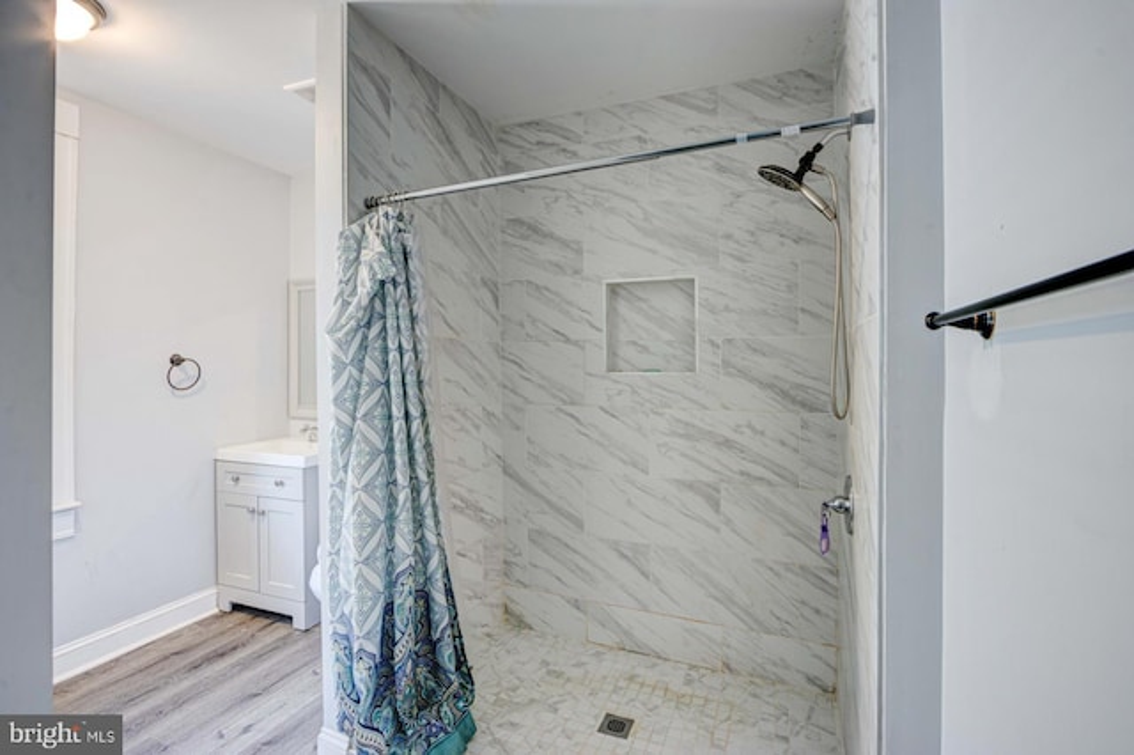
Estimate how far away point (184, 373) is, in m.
2.87
